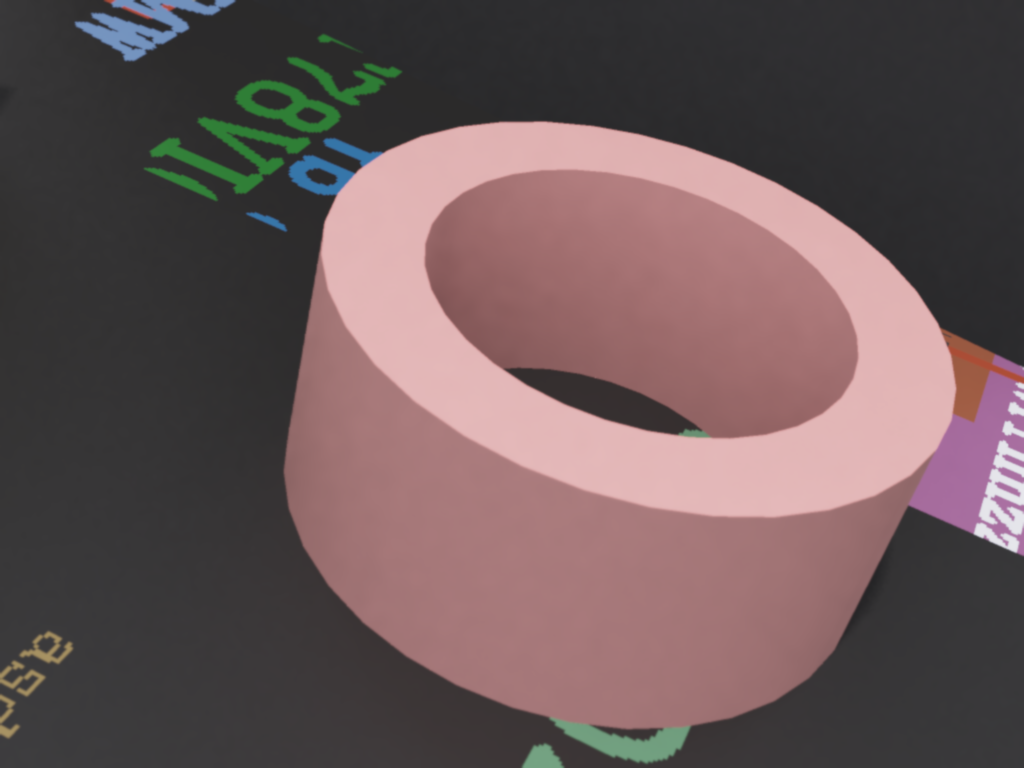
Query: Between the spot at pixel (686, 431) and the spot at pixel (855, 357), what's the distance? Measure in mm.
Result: 58 mm
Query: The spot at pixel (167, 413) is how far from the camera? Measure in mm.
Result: 287 mm
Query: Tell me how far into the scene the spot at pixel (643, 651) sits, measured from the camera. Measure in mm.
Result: 241 mm
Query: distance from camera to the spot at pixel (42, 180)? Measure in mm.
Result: 337 mm
